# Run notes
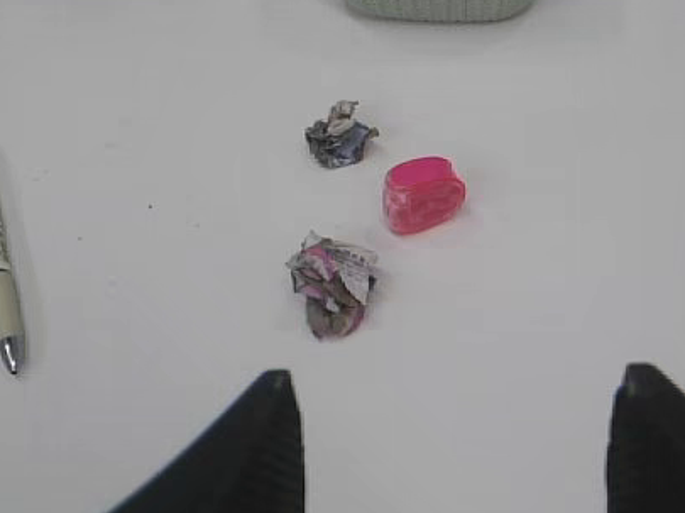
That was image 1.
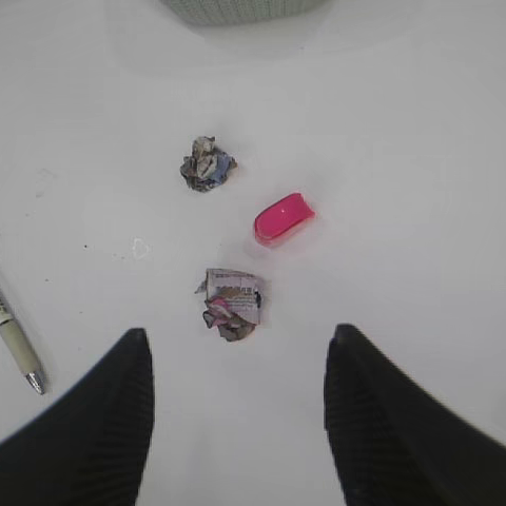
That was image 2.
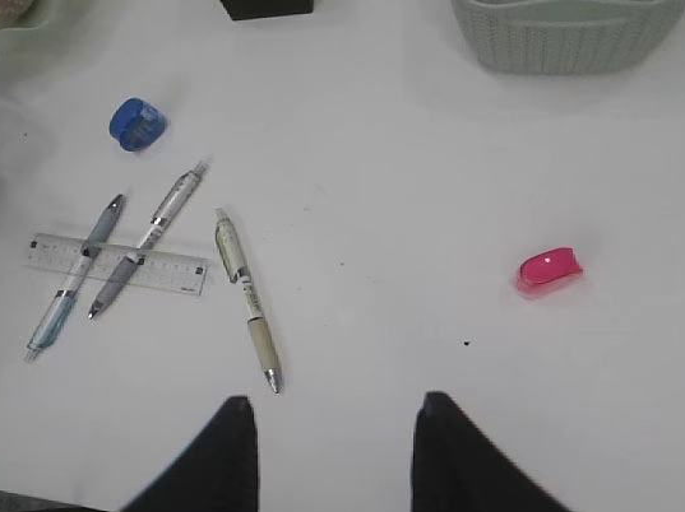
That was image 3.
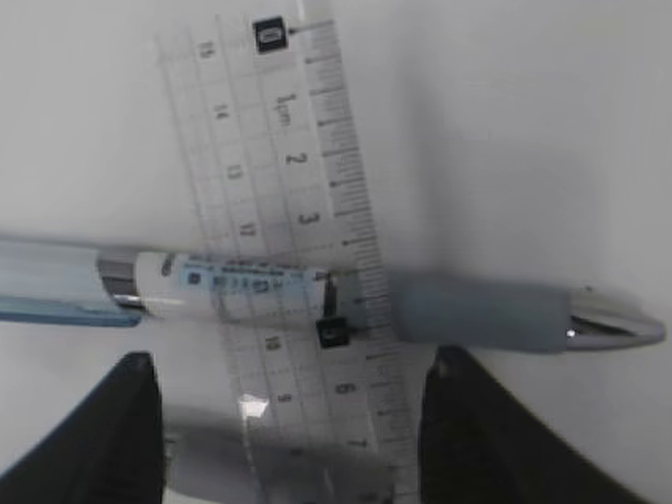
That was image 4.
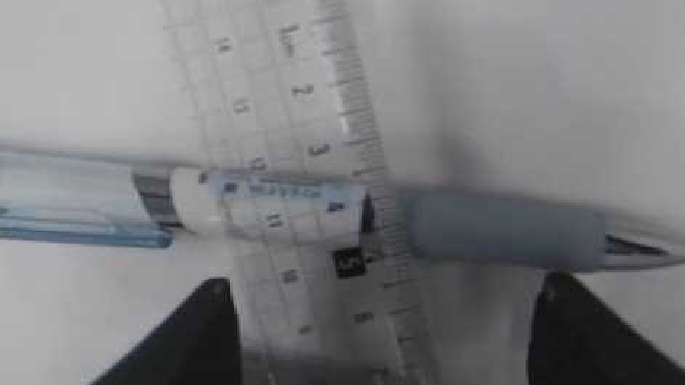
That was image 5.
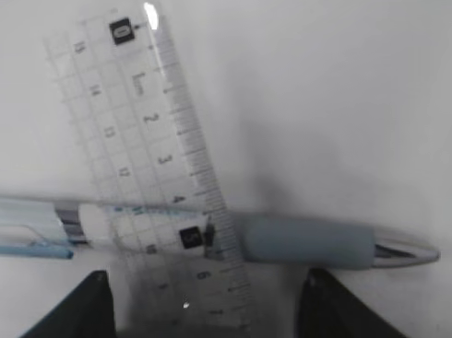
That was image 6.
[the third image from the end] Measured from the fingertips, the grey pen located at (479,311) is 34 mm away.
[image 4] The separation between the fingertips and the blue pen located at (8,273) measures 54 mm.
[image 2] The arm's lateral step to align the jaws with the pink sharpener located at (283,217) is 32 mm right.
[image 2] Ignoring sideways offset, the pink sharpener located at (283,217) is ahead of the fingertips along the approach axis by 188 mm.
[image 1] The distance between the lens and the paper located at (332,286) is 365 mm.
